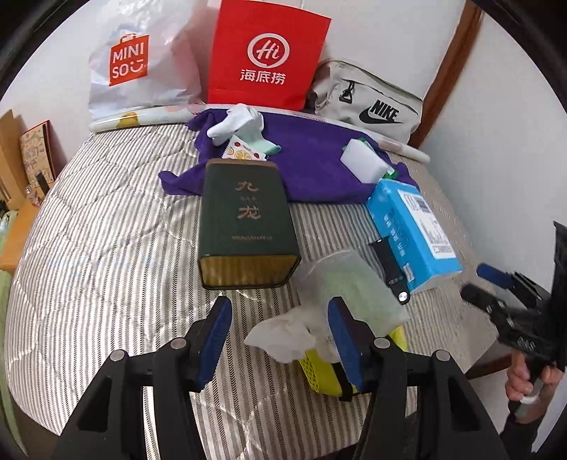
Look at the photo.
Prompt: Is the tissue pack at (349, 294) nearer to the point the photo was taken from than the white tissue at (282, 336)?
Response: no

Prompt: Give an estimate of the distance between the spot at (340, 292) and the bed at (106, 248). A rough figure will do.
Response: 0.25 meters

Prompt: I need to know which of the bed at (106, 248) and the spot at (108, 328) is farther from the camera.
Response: the bed at (106, 248)

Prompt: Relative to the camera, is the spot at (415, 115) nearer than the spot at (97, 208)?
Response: no

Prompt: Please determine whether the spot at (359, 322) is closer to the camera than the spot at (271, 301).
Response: yes

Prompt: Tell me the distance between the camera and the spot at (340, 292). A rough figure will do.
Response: 0.18 meters

